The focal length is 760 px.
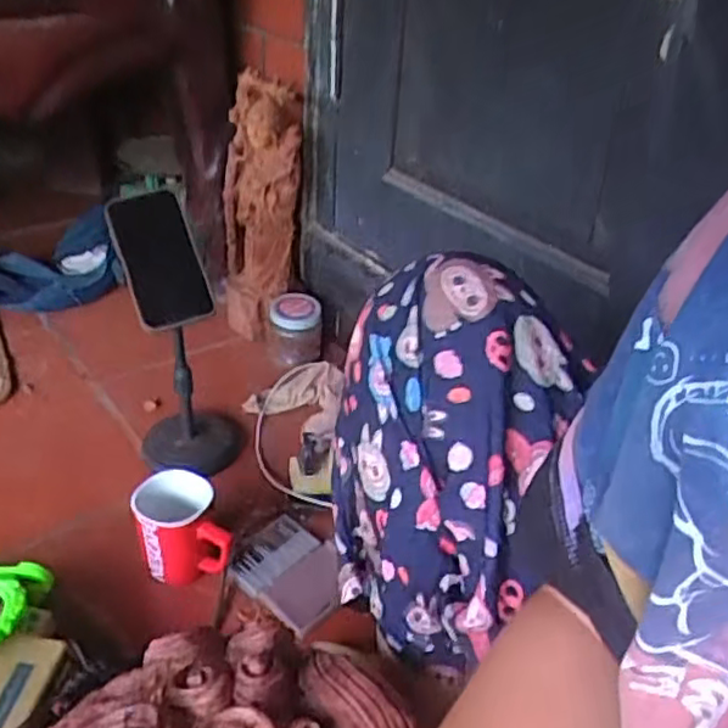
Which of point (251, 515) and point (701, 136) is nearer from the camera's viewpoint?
point (701, 136)

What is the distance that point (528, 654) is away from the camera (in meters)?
0.348

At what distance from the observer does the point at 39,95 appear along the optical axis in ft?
3.378

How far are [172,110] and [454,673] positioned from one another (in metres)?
0.845

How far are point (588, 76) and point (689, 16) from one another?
1.071ft

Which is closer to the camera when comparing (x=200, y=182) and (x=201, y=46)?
(x=201, y=46)

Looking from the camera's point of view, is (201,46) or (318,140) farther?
(318,140)

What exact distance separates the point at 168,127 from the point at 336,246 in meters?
0.318

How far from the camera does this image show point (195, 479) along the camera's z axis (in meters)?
0.761

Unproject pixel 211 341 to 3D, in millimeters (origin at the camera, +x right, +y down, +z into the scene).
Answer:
(-221, -33, 1107)

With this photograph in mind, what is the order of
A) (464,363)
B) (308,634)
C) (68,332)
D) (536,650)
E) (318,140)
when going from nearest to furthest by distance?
(536,650), (464,363), (308,634), (318,140), (68,332)

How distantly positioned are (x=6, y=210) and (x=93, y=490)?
687 millimetres

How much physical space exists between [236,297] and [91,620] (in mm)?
483

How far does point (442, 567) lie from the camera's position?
1.609ft

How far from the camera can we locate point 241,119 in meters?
0.944

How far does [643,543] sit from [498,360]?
183 millimetres

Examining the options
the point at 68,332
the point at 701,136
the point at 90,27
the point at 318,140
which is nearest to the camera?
the point at 701,136

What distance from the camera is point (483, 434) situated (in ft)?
1.436

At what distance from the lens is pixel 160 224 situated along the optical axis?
2.583 feet

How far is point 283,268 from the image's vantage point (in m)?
1.073

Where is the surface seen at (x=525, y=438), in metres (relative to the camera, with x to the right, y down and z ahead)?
(0.092, 0.043, 0.437)

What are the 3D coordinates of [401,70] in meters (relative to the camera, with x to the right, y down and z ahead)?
(0.043, -0.340, 0.884)

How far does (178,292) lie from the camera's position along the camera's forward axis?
78.8 centimetres
